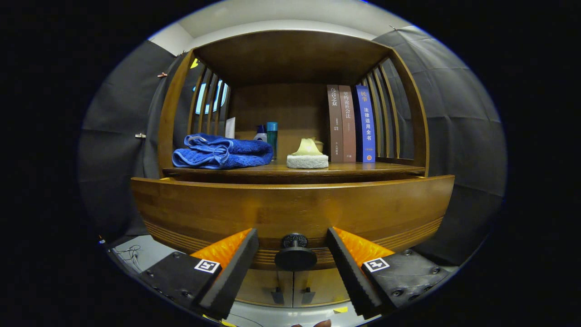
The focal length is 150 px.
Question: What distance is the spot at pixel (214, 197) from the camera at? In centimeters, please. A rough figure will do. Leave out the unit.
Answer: 14

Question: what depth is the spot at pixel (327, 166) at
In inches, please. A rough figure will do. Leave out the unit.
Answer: 10

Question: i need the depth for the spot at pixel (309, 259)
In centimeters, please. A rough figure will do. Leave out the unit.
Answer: 11

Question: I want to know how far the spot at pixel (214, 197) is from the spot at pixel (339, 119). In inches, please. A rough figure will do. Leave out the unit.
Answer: 15

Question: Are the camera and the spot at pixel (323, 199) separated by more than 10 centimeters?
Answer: Yes

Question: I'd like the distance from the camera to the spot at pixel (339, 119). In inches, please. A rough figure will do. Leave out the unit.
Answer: 15

